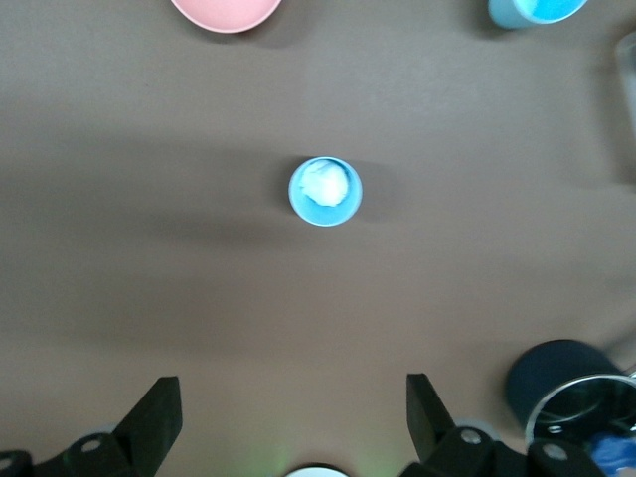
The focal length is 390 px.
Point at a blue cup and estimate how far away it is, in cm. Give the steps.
Location: (323, 216)
Opposite edges: (288, 191), (362, 191)
Apparent span = 362 - 288 = 74 px
Physical span ≈ 8.6 cm
Depth = focal length × physical span / apparent span = 390 × 8.6 / 74 = 45.3 cm
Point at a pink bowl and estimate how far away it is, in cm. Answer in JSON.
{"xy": [215, 15], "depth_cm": 41.2}
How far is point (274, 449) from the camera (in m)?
0.643
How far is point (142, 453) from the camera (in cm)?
11.8
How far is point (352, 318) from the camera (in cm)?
55.7
